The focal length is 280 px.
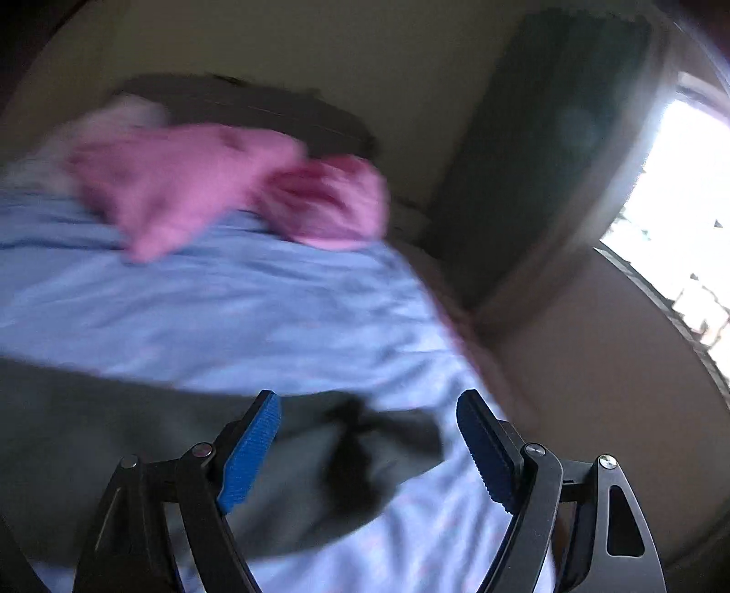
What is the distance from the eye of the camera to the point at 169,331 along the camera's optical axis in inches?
11.06

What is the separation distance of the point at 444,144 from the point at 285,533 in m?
2.211

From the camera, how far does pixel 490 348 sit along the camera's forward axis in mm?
1370

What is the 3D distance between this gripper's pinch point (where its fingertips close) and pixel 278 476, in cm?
13.9

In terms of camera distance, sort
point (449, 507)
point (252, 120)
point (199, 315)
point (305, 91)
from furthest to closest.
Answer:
1. point (305, 91)
2. point (252, 120)
3. point (199, 315)
4. point (449, 507)

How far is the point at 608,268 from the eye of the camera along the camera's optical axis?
0.836 meters

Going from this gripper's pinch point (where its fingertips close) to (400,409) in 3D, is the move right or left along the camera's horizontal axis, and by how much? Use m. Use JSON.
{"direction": "right", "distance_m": 0.040}

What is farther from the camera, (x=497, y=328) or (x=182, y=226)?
(x=497, y=328)

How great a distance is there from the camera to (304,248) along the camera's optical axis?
548mm

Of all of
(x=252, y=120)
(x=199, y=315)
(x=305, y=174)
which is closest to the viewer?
(x=199, y=315)

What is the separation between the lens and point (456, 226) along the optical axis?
65.40 inches

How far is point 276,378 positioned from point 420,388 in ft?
0.665

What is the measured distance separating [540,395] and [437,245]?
3.851 ft

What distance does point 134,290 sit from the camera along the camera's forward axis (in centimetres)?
28.8

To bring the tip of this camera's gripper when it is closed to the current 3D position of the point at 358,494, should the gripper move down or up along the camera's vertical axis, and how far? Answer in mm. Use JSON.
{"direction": "down", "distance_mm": 121}

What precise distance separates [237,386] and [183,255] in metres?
0.253

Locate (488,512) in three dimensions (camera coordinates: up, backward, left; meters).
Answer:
(-0.246, -0.262, -0.148)

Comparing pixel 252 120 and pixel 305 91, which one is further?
pixel 305 91

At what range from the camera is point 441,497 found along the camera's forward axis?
27.2 cm

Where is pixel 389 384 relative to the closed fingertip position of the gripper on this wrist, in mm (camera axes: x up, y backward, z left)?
(-60, -250, -27)

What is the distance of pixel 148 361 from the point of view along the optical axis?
0.242 m

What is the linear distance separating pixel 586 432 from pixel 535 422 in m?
0.267

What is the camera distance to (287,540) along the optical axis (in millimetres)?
161

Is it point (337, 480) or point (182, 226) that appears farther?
point (182, 226)

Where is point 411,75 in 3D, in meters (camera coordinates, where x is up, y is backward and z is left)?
(1.610, -1.369, -0.281)

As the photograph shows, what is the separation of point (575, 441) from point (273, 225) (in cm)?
129.5

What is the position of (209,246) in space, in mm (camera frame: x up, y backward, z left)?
(118, -417, 275)
